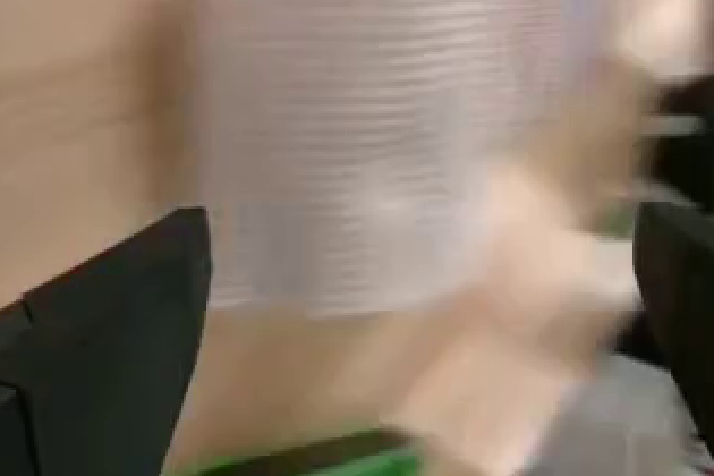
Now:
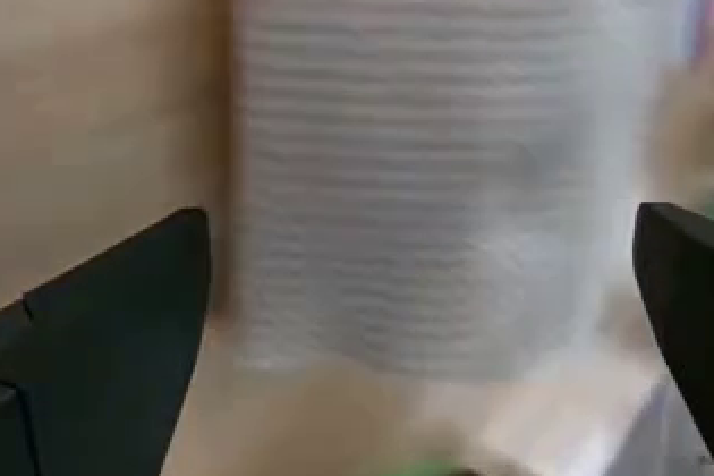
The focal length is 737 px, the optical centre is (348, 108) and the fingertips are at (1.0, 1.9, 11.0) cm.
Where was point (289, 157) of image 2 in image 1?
[230, 150]
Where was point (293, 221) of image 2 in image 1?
[233, 196]
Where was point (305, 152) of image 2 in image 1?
[243, 145]
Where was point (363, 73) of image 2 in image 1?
[286, 87]
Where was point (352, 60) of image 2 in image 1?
[277, 77]
